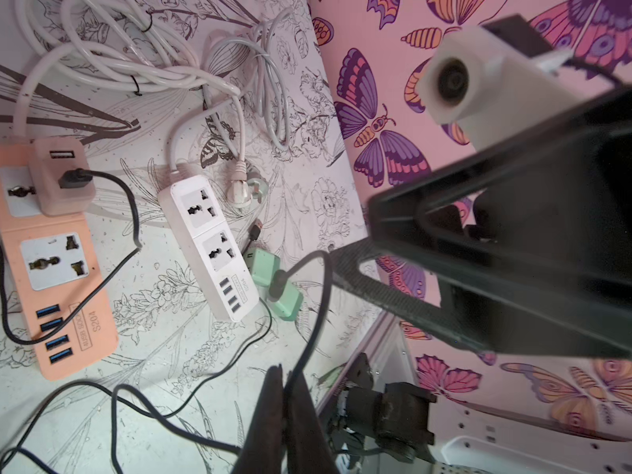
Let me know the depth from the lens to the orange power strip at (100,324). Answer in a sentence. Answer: The scene depth at the orange power strip at (100,324) is 7.6 inches.
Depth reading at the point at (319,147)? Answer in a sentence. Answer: From the viewpoint of this photo, the point at (319,147) is 21.4 inches away.
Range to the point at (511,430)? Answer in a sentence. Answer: The estimated depth of the point at (511,430) from the camera is 13.8 inches.
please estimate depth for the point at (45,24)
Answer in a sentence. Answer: The distance between the lens and the point at (45,24) is 8.2 inches.
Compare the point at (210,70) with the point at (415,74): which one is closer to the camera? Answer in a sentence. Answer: In the depth comparison of the point at (210,70) and the point at (415,74), the closer one is the point at (210,70).
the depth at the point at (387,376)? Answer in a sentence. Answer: By my estimate, the point at (387,376) is 24.8 inches from the camera.
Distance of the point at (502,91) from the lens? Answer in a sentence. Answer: By my estimate, the point at (502,91) is 5.1 inches from the camera.
